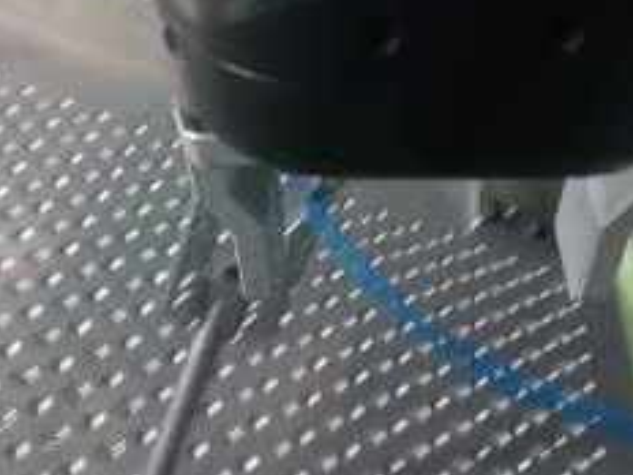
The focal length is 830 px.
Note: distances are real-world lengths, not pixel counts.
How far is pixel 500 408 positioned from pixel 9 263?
22.8 centimetres

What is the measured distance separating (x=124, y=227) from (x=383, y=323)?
13.1cm

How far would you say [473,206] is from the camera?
19.56 inches

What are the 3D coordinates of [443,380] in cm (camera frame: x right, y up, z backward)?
(6.0, -6.7, -38.6)

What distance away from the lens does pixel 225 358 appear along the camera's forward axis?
0.356 meters

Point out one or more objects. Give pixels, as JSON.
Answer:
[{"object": "thin blue cable", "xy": [432, 337]}]

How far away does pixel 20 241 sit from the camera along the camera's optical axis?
0.369 meters

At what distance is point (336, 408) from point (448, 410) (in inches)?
2.16

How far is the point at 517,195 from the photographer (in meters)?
0.516

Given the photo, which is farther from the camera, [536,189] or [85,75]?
[536,189]

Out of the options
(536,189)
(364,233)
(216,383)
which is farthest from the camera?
(536,189)

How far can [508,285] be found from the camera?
1.488 ft

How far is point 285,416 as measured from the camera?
1.132 ft

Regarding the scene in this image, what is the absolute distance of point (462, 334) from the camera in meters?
0.416

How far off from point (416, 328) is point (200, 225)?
0.706 ft

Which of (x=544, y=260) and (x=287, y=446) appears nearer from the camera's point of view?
(x=287, y=446)

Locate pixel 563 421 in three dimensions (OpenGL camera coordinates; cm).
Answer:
(11.8, -8.8, -39.2)

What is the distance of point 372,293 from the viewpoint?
1.354 feet
